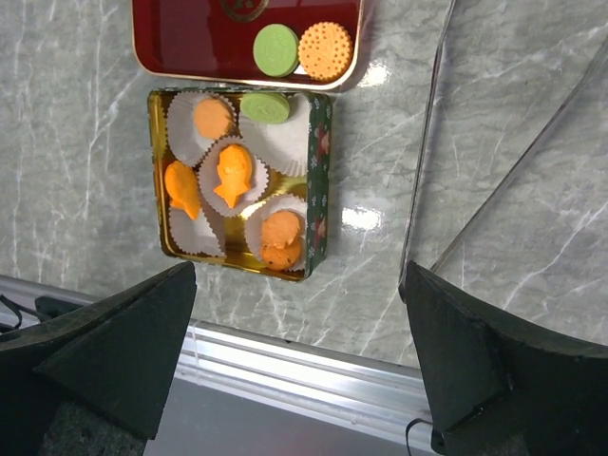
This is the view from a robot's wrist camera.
Prompt: right or left: where does the orange cookie at x=326, y=45 have to go to get to the red tray at x=184, y=38?
Response: left

Prompt: As pictured, are the gripper fingers to the right or the left of the green cookie at x=275, y=45?
Response: right

